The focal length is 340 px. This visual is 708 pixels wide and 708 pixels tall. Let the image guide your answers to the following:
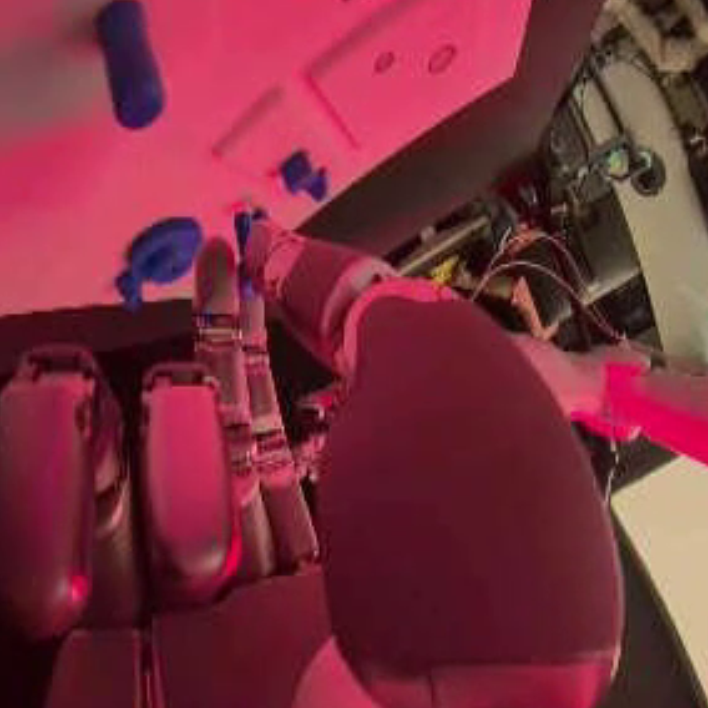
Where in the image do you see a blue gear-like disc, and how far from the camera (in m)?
(160,255), 0.217 m

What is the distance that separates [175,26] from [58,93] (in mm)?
50

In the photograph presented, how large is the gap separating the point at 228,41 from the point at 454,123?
0.867 ft

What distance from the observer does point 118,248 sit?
0.192m

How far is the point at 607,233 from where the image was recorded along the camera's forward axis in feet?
3.971

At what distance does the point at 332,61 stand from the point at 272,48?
0.039 m

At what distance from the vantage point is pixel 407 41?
0.169 meters

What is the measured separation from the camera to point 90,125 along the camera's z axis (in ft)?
0.346

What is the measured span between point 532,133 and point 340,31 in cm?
44.7

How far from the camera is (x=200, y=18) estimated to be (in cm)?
10.0

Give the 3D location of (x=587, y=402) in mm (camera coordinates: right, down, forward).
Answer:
(335, 51, 415)

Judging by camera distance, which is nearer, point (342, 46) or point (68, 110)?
point (68, 110)

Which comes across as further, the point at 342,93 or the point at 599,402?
the point at 599,402

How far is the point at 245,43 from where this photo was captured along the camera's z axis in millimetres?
124

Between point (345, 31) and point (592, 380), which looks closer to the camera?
point (345, 31)

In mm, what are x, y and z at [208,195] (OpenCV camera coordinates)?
(-100, -90, 211)

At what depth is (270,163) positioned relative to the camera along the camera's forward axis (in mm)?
218

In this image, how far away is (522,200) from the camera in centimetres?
63.7
